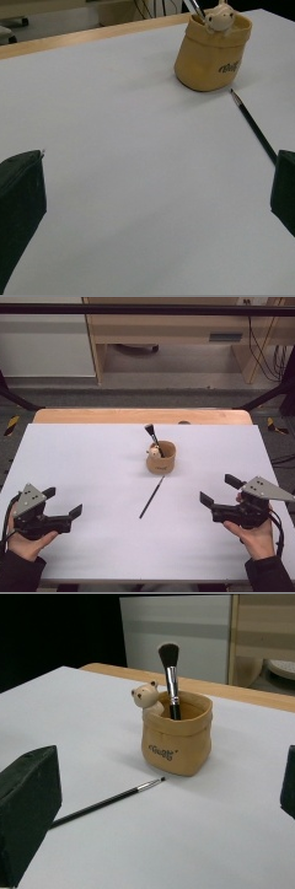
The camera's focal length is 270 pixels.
Input: Tell me the distance between the camera and the point at [110, 231]. Use cm. Use a full sentence.
Output: By my estimate, the point at [110, 231] is 19.8cm from the camera.
Input: Tell me the distance between the camera and the pot @ [210, 62]. Use cm. Tell me briefly.
Output: By my estimate, the pot @ [210, 62] is 32.0cm from the camera.
Input: Tell me the distance between the camera and the point at [80, 155]. Use cm. Use a full sentence.
Output: By my estimate, the point at [80, 155] is 25.1cm from the camera.
Input: Tell me the distance between the camera and the point at [139, 60]. Use cm. Use a full sentence.
Output: By my estimate, the point at [139, 60] is 39.8cm from the camera.
Input: Tell me the distance between the camera and the point at [126, 184]. Use cm. Use a full sentence.
Output: By my estimate, the point at [126, 184] is 23.1cm from the camera.
